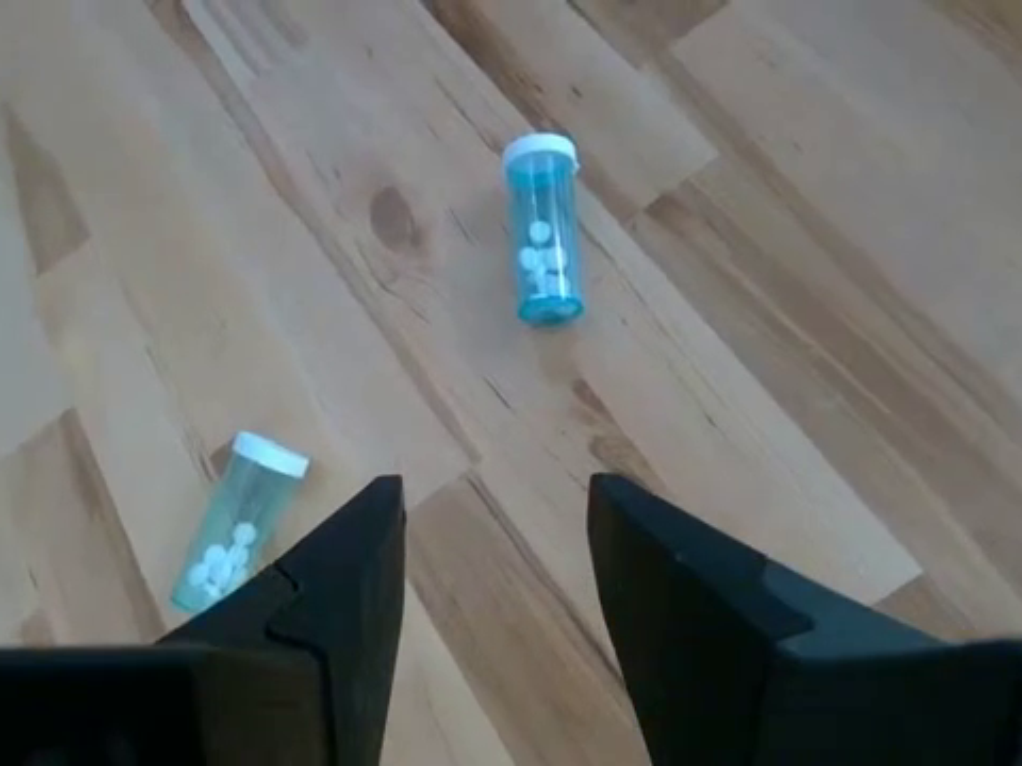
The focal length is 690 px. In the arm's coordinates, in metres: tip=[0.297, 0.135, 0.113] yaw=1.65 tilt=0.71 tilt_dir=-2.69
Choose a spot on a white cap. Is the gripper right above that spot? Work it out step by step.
White cap: at (279, 458)
Where the gripper would land: (591, 546)
Offset right in the image: about -0.099 m
Offset up in the image: about 0.030 m
Image right, in the arm's axes = (cos(yaw), sin(yaw)) = (cos(1.65), sin(1.65)) = (-0.079, 0.997)
Image up, in the arm's axes = (-sin(yaw), cos(yaw)) = (-0.997, -0.079)
Move = offset right * image right + offset up * image up = -0.099 * (-0.079, 0.997) + 0.030 * (-0.997, -0.079) = (-0.022, -0.101) m
New position = tip + move = (0.297, 0.135) + (-0.022, -0.101) = (0.275, 0.034) m
Distance to move = sqrt((-0.022)^2 + (-0.101)^2) = 0.103 m
Lined up (within 0.02 m)? 0.103 >= 0.02, so no
